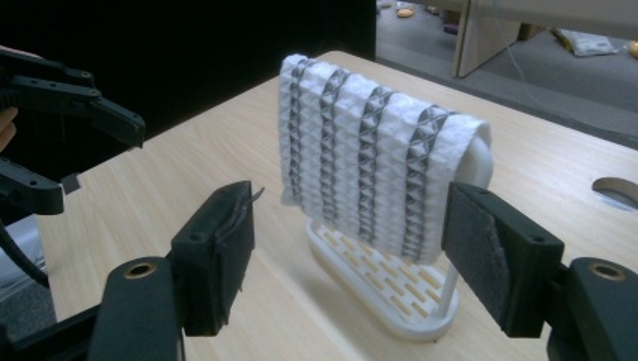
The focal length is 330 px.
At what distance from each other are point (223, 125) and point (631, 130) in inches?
61.12

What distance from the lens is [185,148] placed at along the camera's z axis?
1.676 ft

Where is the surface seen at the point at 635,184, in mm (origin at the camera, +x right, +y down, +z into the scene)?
(340, 4, 349)

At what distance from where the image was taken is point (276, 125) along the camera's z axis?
1.704 feet

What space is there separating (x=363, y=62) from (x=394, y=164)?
0.513 metres

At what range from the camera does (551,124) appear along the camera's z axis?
1.433 ft

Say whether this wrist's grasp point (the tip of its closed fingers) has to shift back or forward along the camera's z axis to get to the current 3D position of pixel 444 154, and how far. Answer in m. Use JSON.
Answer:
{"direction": "forward", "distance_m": 0.037}

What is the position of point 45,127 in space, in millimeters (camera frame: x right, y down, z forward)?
(-207, -40, 247)

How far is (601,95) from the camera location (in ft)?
4.690

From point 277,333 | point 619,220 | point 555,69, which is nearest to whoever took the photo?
point 277,333

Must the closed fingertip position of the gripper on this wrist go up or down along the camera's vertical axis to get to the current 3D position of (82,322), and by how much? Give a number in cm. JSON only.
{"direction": "down", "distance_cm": 1.9}

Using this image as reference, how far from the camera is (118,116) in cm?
23.8

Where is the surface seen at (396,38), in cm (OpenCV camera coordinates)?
(50.5, -91.9, 211.0)

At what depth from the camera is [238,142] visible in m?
0.502

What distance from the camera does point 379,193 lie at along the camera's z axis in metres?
0.203

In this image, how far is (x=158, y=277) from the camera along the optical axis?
6.2 cm

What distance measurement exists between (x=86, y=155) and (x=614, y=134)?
2.032m

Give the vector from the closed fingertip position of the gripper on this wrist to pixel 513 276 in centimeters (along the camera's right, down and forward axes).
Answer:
(3.3, 1.4, -4.3)

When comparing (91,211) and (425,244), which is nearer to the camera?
(425,244)

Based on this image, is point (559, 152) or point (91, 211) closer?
point (559, 152)

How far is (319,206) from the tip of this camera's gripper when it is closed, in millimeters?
153

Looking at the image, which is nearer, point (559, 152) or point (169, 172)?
point (559, 152)

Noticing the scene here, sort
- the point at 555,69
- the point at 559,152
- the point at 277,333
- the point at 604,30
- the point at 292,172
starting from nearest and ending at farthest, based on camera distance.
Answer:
1. the point at 292,172
2. the point at 277,333
3. the point at 559,152
4. the point at 604,30
5. the point at 555,69

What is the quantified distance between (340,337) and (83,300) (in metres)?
0.270

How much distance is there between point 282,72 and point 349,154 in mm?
77

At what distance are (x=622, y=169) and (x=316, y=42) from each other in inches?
52.98

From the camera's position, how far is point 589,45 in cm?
168.6
